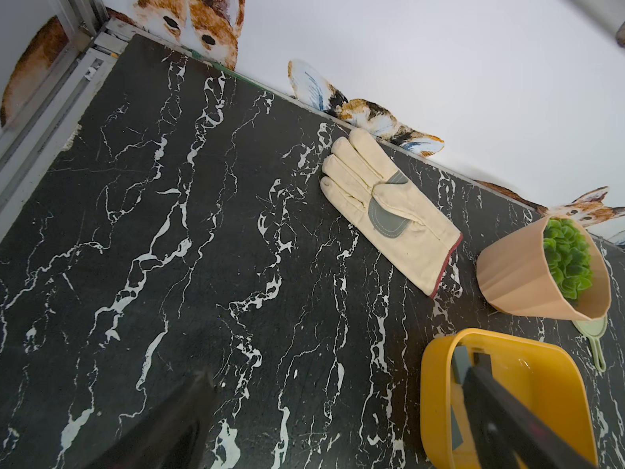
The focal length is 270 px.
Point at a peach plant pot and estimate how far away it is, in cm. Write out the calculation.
Pixel: (517, 285)
Endpoints: (543, 218), (543, 316)
Size in the image = 316 - 218 = 98 px
Actual size ≈ 12.5 cm
Distance = focal length * actual size / size in the image = 270 * 12.5 / 98 = 34.4 cm
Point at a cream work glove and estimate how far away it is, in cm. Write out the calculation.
Pixel: (367, 188)
Endpoints: (332, 148), (444, 269)
Size in the image = sqrt((444 - 332)^2 + (269 - 148)^2) = 165 px
Actual size ≈ 24.3 cm
Distance = focal length * actual size / size in the image = 270 * 24.3 / 165 = 39.8 cm
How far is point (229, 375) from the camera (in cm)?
27.1
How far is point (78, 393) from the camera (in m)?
0.226
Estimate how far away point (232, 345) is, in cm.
28.0
